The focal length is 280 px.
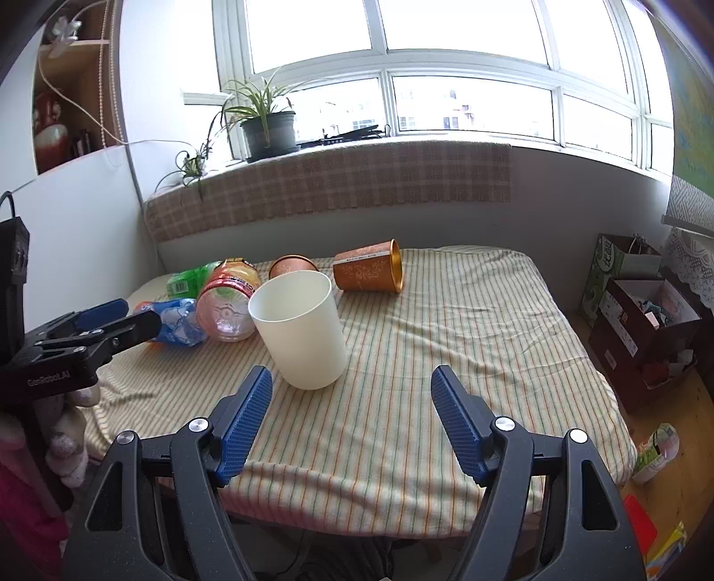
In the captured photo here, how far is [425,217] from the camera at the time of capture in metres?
0.534

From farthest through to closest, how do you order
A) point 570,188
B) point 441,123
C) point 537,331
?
point 441,123 > point 570,188 > point 537,331

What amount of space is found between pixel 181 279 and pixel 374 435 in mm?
383

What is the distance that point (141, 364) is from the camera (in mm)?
308

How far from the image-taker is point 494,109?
94.1 cm

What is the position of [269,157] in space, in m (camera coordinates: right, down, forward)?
(-0.200, -0.342, 0.586)

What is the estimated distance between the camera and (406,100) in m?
0.997

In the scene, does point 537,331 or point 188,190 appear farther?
point 188,190

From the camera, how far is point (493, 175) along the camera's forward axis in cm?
45.9

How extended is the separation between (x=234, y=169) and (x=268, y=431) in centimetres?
54.4

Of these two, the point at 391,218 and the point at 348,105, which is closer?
the point at 391,218

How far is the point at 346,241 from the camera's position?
1.918 ft

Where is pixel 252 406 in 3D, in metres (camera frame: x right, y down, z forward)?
(-0.036, 0.040, 0.091)

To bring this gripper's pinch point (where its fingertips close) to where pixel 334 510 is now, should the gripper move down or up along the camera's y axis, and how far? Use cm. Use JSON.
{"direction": "down", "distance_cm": 11.4}

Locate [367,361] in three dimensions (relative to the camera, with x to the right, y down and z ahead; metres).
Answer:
(0.016, 0.065, 0.277)

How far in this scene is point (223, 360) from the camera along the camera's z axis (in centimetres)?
30.2

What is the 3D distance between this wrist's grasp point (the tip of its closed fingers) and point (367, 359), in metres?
0.153

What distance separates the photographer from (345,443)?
20.2 cm

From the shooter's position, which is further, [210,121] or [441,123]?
[441,123]

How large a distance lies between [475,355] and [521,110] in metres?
1.353

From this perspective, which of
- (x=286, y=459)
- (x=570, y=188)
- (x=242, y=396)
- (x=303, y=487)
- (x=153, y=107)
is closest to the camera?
(x=242, y=396)

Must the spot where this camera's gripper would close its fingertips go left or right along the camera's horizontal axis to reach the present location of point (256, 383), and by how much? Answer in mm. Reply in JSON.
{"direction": "left", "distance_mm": 38}

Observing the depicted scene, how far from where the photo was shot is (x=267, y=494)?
0.165 metres

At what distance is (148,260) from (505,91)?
158.9 centimetres

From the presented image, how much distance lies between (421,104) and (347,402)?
1.276m

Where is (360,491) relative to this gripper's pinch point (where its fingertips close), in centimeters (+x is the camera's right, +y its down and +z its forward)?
(0.5, 9.9, 3.0)

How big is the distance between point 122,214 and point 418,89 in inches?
49.03
